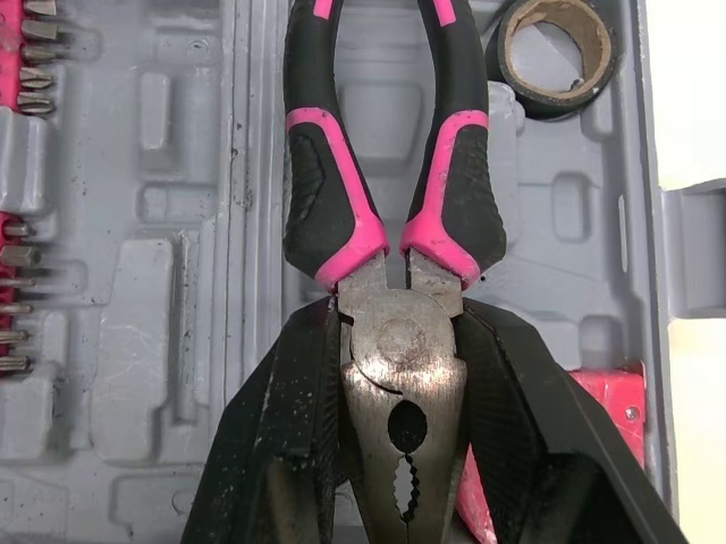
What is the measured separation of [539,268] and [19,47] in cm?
17.1

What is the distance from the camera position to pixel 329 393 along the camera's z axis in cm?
7.1

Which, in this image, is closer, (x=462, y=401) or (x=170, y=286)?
(x=462, y=401)

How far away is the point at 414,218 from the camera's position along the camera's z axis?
0.091 meters

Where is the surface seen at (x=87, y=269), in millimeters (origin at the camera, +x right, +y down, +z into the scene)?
(-81, -3, 129)

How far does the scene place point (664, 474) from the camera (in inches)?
5.22

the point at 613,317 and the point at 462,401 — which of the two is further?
the point at 613,317

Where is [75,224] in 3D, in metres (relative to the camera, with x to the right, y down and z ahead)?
(-0.086, -0.016, 0.130)

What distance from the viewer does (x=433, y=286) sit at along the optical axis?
0.088m

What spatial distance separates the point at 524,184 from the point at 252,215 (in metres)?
0.087

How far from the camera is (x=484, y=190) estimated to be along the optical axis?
0.301ft

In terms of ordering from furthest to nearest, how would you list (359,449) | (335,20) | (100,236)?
(100,236)
(335,20)
(359,449)

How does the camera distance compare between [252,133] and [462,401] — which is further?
[252,133]

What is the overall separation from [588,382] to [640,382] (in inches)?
0.68

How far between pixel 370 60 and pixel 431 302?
0.096 m

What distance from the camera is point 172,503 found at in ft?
0.405

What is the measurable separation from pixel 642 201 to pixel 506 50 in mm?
65

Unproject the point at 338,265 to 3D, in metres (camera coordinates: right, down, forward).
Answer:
(-0.005, -0.002, 0.086)

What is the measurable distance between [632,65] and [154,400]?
0.587 ft

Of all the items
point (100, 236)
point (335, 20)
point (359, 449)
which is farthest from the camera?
point (100, 236)

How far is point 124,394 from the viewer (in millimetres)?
120

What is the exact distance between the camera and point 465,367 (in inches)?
3.21

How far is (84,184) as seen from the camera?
132 mm
